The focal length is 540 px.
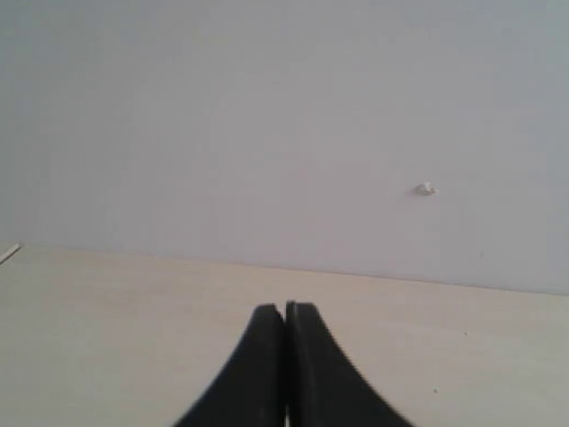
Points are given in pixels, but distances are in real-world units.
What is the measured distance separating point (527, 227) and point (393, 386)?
0.289 metres

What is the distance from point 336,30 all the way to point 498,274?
36.8cm

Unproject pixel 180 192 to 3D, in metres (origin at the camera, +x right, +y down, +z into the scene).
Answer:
(-0.129, -0.026, 0.672)

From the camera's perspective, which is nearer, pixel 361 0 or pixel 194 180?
pixel 361 0

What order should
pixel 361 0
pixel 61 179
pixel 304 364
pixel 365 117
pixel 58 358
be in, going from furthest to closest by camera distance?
pixel 61 179
pixel 365 117
pixel 361 0
pixel 58 358
pixel 304 364

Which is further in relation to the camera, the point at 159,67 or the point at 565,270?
the point at 565,270

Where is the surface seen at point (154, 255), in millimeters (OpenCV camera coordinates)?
(-170, 55, 717)

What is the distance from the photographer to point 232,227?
0.690m

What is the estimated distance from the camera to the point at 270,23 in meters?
0.574

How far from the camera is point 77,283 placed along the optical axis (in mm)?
644

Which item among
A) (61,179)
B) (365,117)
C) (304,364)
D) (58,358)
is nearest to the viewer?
(304,364)

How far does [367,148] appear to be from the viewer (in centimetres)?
63.2

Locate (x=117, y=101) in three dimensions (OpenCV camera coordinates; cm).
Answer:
(-19.2, -12.9, 62.3)

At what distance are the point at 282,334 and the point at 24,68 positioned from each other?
2.023 feet

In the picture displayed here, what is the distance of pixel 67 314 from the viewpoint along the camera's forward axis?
0.580 metres

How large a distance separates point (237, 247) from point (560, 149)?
39.7cm

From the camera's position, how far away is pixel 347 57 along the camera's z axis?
58.6 cm

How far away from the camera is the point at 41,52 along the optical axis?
0.602 meters

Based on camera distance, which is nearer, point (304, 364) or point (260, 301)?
point (304, 364)

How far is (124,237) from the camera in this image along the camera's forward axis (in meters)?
0.706

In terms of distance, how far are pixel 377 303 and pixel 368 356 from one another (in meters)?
0.113

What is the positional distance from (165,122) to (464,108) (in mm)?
338

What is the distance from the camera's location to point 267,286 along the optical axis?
2.199 feet
